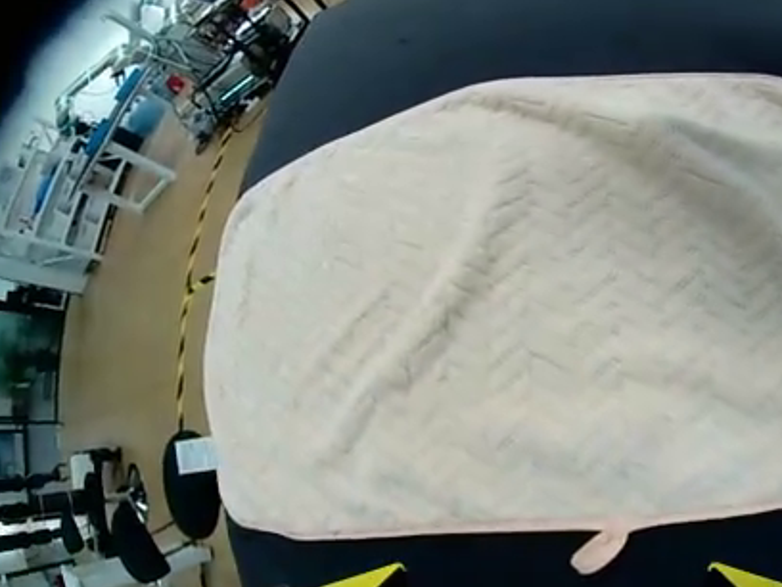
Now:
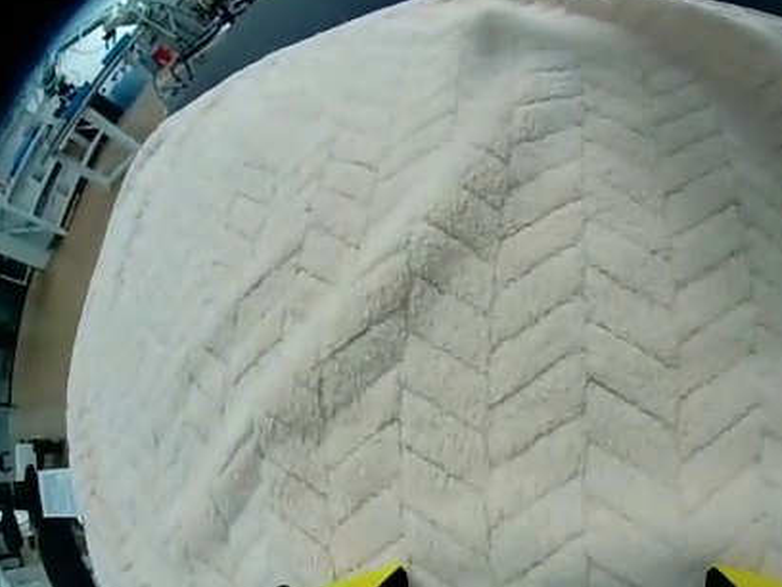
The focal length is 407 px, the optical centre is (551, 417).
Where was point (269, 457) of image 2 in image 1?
[381, 403]
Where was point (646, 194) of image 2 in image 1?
[560, 256]
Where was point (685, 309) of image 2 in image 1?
[578, 316]
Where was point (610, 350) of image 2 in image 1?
[541, 339]
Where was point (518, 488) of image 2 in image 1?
[502, 406]
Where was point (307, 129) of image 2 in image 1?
[373, 219]
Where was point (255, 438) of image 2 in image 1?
[372, 393]
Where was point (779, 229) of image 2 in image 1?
[638, 261]
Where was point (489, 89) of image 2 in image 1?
[476, 196]
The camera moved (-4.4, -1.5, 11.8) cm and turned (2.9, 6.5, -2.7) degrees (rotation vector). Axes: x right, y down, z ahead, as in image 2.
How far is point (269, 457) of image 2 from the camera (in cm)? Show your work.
Match in image 1: (381, 403)
Lens distortion: too large to triangulate
Depth ~ 10.3 cm
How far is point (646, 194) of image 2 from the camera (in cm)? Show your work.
Match in image 1: (560, 256)
Lens distortion: too large to triangulate
Depth ~ 10.6 cm
